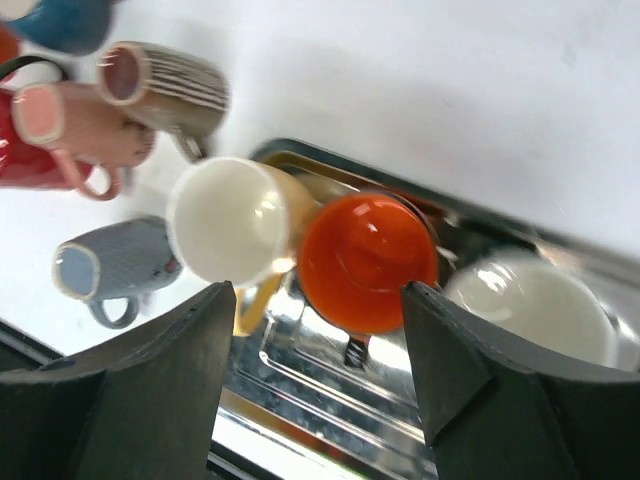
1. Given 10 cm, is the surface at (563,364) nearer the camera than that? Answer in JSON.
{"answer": true}
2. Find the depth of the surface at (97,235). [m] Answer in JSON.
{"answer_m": 0.302}
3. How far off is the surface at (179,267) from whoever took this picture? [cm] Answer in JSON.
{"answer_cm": 36.0}
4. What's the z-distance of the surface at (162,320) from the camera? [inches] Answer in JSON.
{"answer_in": 4.0}
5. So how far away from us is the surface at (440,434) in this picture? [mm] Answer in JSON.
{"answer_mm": 103}
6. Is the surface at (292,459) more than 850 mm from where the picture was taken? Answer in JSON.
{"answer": false}
